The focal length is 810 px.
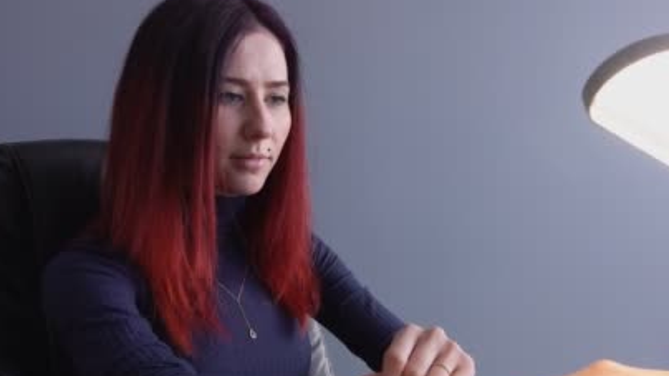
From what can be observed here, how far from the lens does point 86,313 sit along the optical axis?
2.74ft

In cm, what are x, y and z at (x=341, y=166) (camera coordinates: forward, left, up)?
(149, -1, 4)

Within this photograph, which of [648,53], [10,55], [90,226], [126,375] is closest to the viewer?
[648,53]

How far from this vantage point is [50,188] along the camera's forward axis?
1017 millimetres

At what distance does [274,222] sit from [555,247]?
0.72 m

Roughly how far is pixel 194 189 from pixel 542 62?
884mm

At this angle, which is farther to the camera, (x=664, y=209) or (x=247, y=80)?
(x=664, y=209)

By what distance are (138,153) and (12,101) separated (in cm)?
48

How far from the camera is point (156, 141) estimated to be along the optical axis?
97cm

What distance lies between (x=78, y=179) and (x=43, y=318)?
19 cm

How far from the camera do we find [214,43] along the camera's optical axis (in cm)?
97

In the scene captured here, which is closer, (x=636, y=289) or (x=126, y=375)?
(x=126, y=375)

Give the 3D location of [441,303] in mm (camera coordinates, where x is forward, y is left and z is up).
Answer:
(1553, -206, -224)

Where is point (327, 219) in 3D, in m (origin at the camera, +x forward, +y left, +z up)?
(1.50, 0.01, -0.06)

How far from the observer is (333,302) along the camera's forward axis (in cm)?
120

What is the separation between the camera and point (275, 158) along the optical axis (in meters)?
1.07

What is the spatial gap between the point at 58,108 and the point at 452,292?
30.9 inches

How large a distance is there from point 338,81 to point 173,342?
70 centimetres

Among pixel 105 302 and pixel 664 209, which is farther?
pixel 664 209

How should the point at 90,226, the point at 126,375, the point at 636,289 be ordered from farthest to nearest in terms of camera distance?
the point at 636,289 > the point at 90,226 > the point at 126,375

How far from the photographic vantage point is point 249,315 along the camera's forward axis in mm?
1044

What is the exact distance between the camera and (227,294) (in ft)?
3.43

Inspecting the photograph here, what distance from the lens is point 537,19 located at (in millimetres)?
1585
